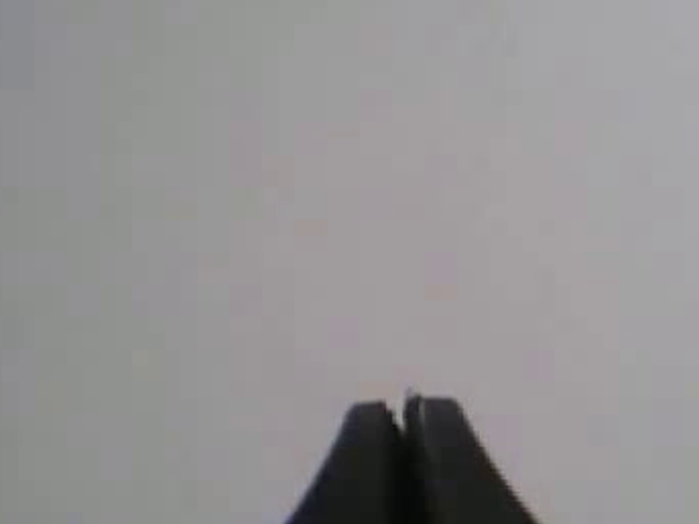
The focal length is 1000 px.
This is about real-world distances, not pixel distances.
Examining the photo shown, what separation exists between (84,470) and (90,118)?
0.172m

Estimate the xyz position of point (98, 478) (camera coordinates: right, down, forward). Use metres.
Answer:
(-0.121, 0.104, 0.497)

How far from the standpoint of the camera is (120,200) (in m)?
0.493

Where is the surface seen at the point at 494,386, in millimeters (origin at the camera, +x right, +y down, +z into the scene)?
(63, 54, 434)

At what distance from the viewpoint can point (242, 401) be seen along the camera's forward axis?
0.474 meters

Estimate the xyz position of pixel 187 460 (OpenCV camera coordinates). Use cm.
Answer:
(-7.6, 9.3, 48.3)

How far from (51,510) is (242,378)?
11.9 cm

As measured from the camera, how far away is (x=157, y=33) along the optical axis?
0.486m

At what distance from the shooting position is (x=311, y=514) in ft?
0.294

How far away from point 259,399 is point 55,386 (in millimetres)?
108

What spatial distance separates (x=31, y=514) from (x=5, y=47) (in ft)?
0.765

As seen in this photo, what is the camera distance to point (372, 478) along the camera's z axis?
97 millimetres

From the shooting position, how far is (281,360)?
0.468m

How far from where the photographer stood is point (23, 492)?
1.672 feet

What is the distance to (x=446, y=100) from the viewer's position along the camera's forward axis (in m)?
0.441

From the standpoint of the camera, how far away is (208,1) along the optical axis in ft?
1.570
